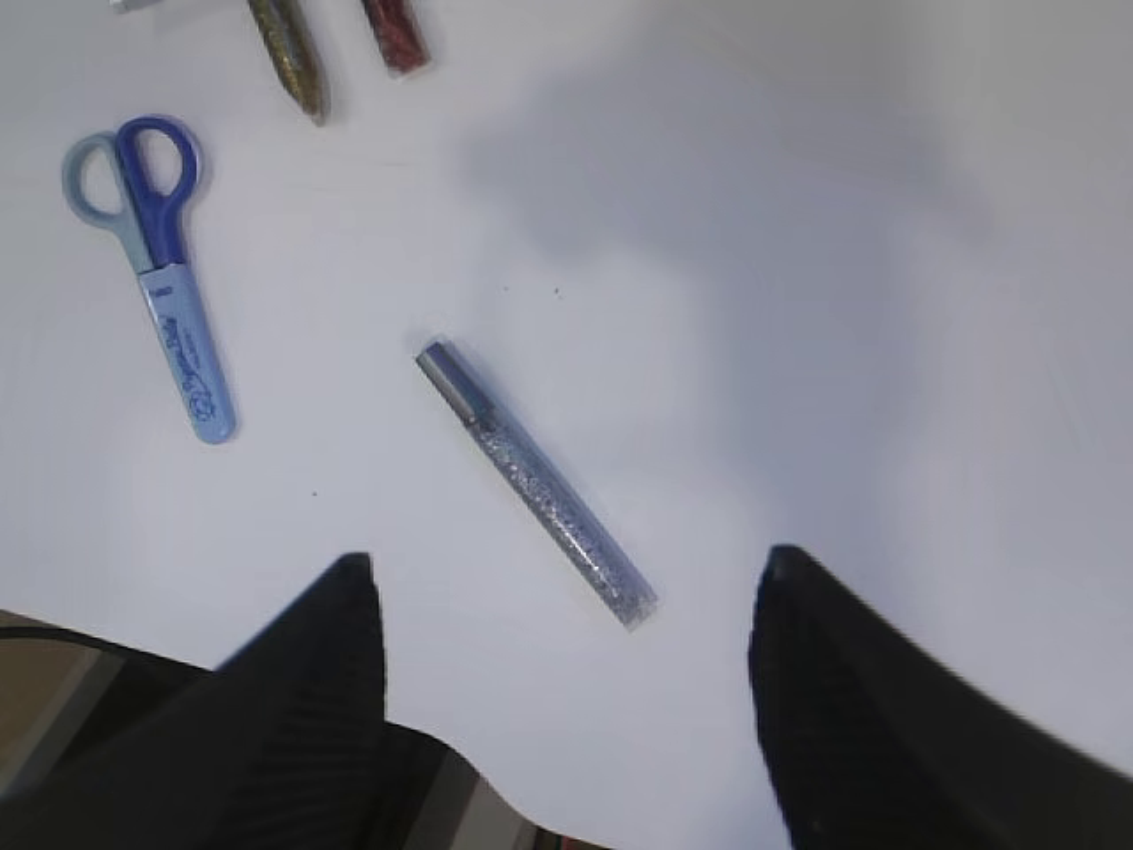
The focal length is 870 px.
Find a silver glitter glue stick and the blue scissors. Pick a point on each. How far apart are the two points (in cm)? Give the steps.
Silver glitter glue stick: at (556, 505), depth ≈ 32.0 cm
Blue scissors: at (147, 222), depth ≈ 32.4 cm
Offset in the image plane ≈ 18.4 cm
Depth offset = 32.4 - 32.0 = 0.4 cm
Straight-line distance = sqrt(offset in the image plane^2 + depth offset^2) = sqrt(18.4^2 + 0.4^2) = 18.4 cm
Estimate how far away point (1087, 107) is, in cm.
30.3
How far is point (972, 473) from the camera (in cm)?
31.8
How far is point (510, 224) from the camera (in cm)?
32.2
